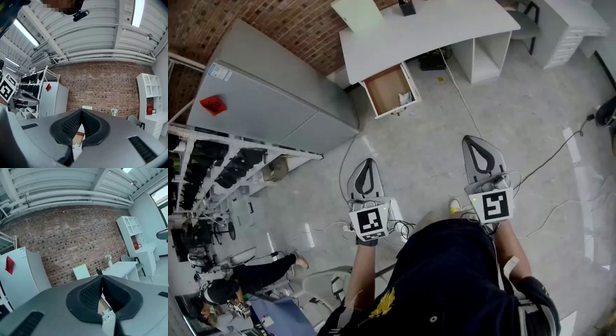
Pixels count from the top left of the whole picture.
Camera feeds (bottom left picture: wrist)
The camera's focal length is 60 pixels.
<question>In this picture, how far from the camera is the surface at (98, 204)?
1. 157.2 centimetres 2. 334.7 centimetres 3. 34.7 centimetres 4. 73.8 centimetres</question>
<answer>1. 157.2 centimetres</answer>
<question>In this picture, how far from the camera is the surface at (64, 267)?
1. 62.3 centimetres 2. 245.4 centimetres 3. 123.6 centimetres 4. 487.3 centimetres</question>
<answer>3. 123.6 centimetres</answer>
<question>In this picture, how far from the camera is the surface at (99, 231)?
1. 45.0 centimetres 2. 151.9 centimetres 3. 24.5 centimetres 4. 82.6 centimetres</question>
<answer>2. 151.9 centimetres</answer>
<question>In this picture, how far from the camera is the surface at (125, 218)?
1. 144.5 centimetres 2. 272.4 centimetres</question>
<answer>1. 144.5 centimetres</answer>
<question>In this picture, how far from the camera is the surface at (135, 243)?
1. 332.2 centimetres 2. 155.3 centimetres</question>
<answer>2. 155.3 centimetres</answer>
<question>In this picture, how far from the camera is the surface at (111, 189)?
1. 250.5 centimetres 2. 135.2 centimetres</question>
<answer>2. 135.2 centimetres</answer>
